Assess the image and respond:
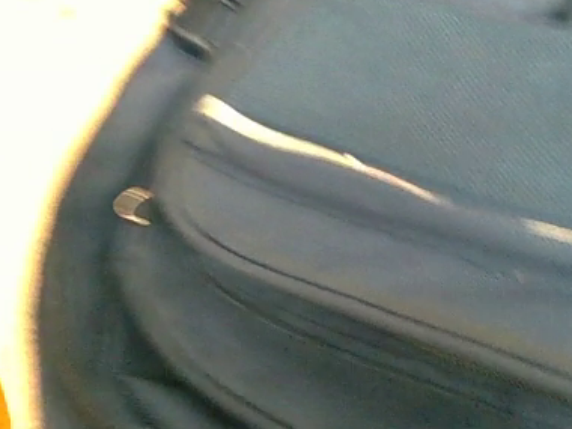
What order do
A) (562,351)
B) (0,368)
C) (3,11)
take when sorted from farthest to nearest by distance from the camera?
(3,11), (0,368), (562,351)

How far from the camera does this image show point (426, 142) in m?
0.192

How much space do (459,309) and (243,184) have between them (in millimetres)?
75

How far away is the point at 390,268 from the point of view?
167mm

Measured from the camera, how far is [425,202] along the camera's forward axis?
0.175 meters

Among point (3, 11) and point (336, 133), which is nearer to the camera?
point (336, 133)

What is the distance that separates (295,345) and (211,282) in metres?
0.032

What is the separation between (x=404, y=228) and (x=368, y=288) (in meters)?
0.022

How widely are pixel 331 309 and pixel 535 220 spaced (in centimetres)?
6.4

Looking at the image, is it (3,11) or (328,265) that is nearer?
(328,265)

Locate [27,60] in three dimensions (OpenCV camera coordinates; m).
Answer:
(-0.139, -0.083, 0.310)

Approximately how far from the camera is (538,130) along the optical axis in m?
0.194

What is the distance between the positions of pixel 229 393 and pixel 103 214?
76 millimetres

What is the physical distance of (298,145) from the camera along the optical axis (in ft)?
0.635

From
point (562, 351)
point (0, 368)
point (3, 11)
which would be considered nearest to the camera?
point (562, 351)

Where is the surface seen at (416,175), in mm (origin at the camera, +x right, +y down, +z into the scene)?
(41, -12, 183)

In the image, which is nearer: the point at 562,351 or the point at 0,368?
the point at 562,351

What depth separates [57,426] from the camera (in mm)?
169

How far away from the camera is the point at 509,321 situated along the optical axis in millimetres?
154

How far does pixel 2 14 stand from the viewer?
0.339 metres

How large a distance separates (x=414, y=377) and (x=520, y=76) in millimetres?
118

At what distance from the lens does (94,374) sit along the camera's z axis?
0.170 m

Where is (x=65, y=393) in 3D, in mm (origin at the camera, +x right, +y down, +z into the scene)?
(-62, 50, 169)
